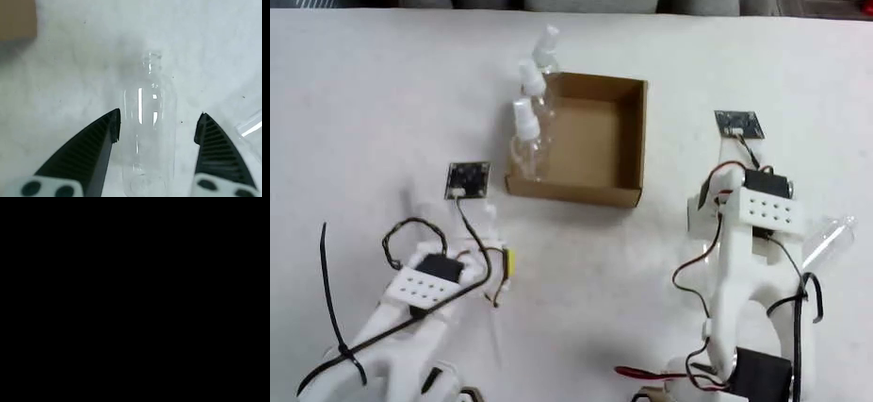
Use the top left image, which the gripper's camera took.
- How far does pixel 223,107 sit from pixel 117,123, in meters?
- 0.099 meters
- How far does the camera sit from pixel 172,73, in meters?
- 0.170 meters
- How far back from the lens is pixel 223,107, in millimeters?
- 177 millimeters
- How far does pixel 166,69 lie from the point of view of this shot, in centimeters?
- 16.9 centimeters
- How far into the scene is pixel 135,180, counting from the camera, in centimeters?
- 19.9 centimeters
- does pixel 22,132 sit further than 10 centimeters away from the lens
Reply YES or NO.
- YES
